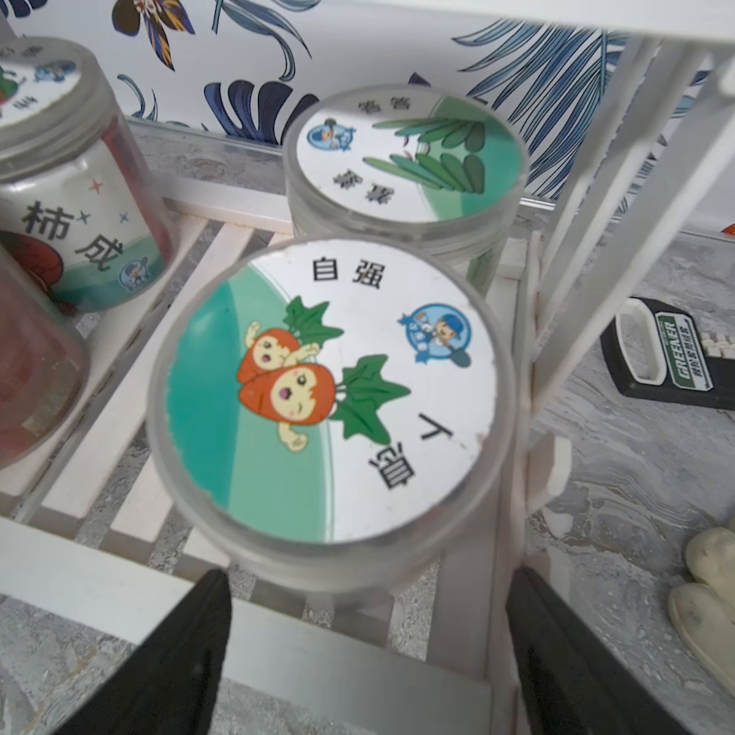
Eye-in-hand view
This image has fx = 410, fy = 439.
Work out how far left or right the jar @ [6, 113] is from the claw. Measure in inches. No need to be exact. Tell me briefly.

About 5 inches left, I think.

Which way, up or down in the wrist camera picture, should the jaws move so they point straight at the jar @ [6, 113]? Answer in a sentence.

It has to go up to point at the jar @ [6, 113].

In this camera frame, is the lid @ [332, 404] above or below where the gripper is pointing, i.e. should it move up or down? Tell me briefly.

Shift up, then it points at the lid @ [332, 404].

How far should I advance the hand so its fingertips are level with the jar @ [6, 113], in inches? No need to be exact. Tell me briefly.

It's 4 inches.

